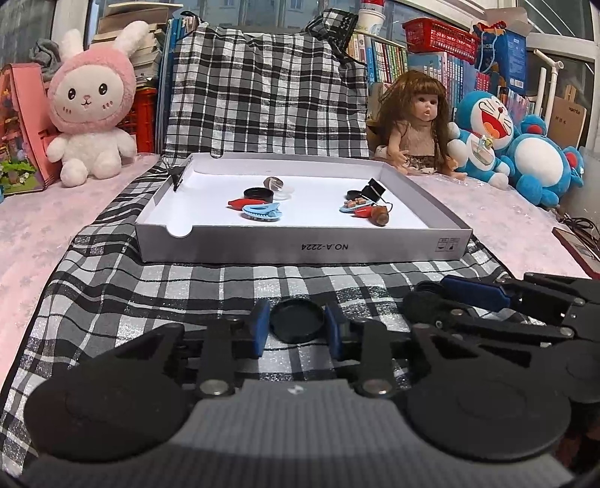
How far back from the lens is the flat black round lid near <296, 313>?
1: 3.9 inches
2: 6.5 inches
2: 6.5 inches
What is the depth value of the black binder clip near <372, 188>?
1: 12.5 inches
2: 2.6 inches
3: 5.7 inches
1: 12.5 inches
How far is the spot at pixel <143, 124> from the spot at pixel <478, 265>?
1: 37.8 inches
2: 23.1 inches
2: 23.1 inches
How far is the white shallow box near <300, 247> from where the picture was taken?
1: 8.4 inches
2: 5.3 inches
1: 8.4 inches
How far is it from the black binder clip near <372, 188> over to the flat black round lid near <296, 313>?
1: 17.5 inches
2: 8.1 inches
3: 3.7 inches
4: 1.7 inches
2: 8.1 inches
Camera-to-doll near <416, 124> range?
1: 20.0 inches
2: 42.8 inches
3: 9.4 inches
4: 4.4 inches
1: 20.0 inches
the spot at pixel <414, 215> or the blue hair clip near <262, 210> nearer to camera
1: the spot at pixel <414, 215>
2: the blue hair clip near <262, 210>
2: the blue hair clip near <262, 210>
